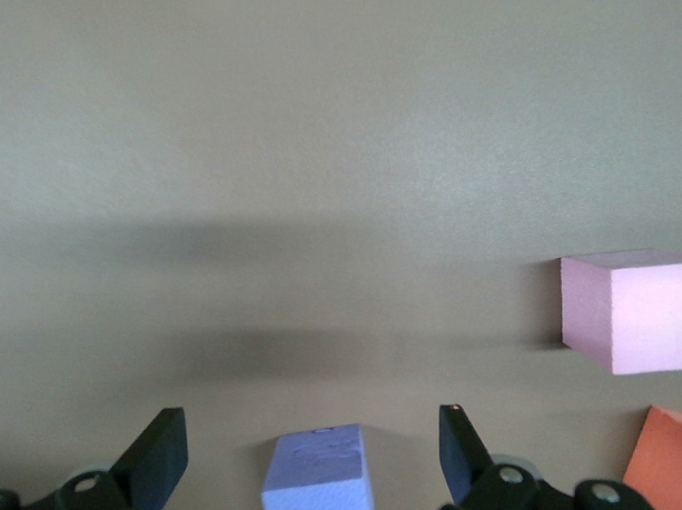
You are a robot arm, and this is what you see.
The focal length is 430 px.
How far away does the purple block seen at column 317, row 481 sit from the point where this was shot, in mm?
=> 249 millimetres
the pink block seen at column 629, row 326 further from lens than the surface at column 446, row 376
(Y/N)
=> N
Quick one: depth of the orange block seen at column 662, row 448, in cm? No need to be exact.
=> 28 centimetres
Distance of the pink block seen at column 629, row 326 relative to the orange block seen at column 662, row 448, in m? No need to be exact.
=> 0.11 metres
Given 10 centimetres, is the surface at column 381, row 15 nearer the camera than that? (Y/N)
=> N
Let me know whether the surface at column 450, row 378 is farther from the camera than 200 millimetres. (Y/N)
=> Y
